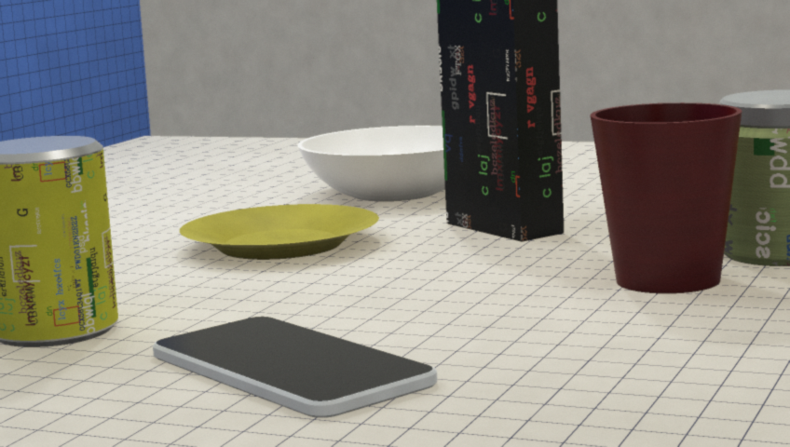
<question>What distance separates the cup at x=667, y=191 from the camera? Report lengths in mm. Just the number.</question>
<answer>896</answer>
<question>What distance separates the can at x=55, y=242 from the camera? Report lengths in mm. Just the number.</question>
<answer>858</answer>
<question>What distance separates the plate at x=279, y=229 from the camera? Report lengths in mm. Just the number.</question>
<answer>1141</answer>
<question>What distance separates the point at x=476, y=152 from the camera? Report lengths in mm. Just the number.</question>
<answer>1104</answer>
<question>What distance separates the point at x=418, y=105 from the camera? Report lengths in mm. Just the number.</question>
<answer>4443</answer>
